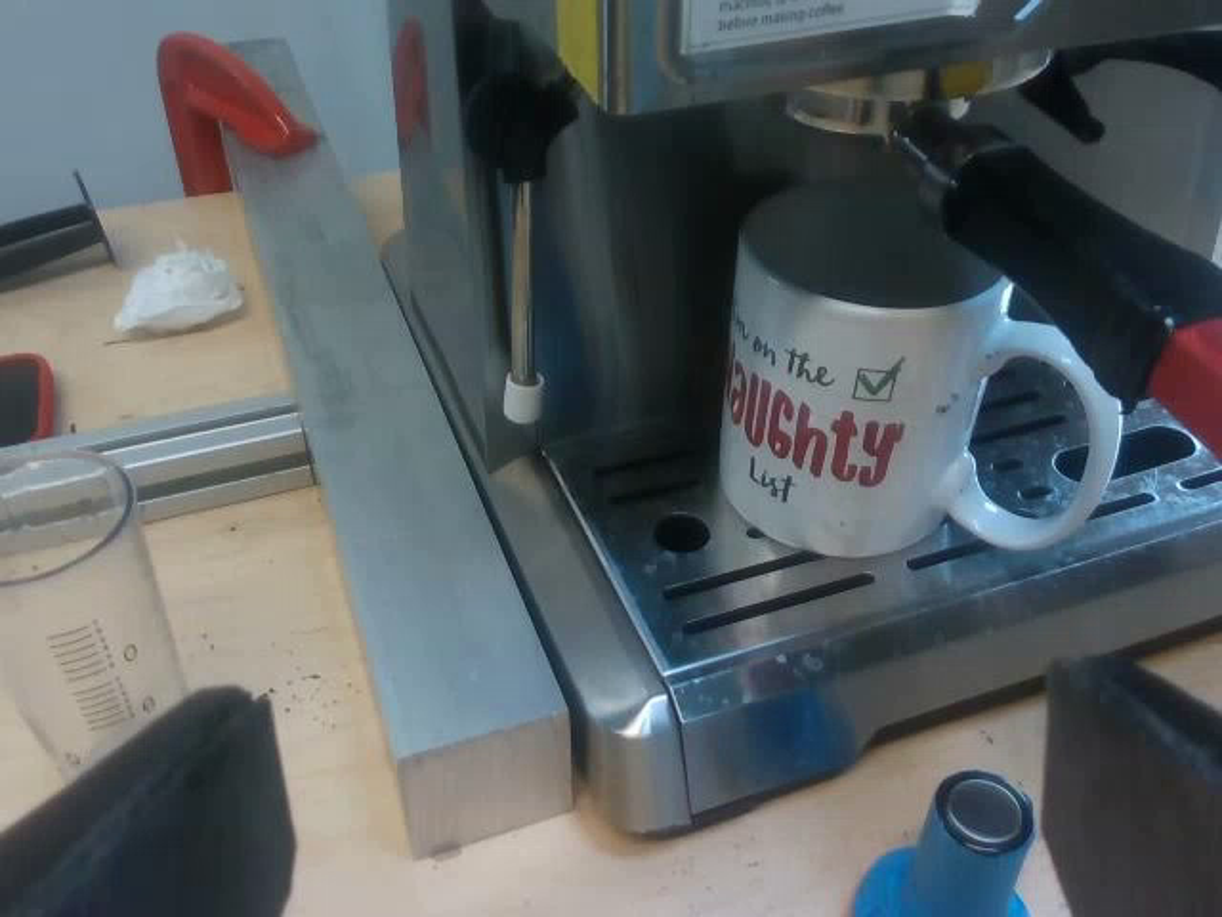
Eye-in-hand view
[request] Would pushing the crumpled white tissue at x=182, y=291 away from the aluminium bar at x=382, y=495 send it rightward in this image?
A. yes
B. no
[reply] B.
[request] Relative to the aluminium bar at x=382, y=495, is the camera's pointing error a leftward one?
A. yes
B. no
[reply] B.
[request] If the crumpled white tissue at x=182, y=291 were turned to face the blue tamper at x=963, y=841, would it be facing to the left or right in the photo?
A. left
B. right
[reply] B.
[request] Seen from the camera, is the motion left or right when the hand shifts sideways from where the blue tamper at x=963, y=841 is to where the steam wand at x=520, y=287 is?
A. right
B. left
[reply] B.
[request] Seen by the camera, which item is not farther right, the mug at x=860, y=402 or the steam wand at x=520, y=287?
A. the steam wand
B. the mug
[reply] A.
